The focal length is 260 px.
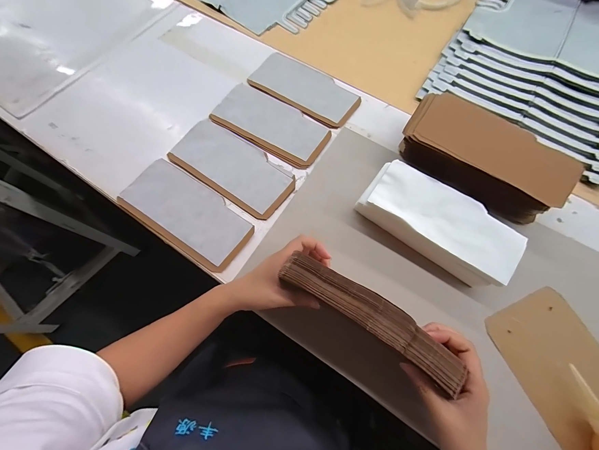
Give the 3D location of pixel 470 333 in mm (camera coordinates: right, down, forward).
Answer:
(241, 153, 368)

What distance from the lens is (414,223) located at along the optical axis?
375mm

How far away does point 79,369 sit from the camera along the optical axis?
26.9cm

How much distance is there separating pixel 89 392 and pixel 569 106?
851 millimetres

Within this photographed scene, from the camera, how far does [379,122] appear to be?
500 millimetres

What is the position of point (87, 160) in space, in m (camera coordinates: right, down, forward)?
(-0.375, -0.114, 0.463)

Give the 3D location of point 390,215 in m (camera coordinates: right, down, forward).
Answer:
(0.133, -0.014, 0.381)

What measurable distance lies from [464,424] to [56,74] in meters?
0.887

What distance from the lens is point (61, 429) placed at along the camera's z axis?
0.210 metres

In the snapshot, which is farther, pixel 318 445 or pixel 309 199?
pixel 309 199

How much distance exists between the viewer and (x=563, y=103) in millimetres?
496

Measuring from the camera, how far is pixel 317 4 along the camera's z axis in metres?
0.620

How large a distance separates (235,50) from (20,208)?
678 mm

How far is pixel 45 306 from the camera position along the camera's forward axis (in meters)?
0.909

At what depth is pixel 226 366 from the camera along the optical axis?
1.453ft

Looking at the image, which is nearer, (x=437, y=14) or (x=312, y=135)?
(x=312, y=135)

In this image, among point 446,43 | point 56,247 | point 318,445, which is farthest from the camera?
point 56,247

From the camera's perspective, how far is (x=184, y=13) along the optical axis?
0.616 metres

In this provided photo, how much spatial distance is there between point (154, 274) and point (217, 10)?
3.419 feet

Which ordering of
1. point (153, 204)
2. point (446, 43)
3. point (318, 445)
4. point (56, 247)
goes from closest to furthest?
point (318, 445) < point (153, 204) < point (446, 43) < point (56, 247)

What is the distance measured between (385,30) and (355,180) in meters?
0.396

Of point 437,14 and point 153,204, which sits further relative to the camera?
point 437,14

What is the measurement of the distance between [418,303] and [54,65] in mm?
843
